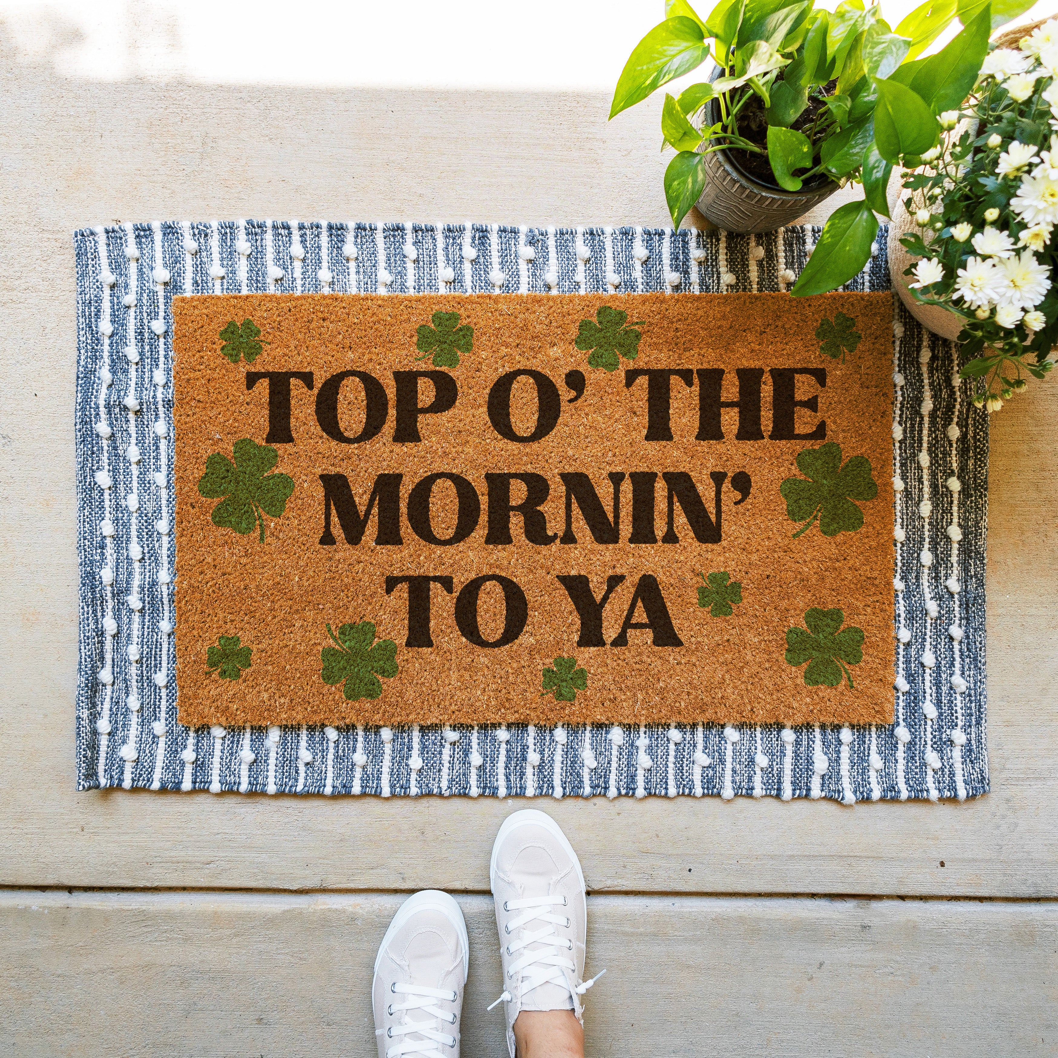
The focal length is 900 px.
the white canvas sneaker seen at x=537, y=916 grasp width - 4 inches
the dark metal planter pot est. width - 6 inches
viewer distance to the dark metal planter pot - 33 inches
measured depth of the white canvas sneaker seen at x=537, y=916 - 36 inches
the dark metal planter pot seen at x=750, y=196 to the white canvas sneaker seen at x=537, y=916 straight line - 29 inches
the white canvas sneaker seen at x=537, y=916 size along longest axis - 10 inches
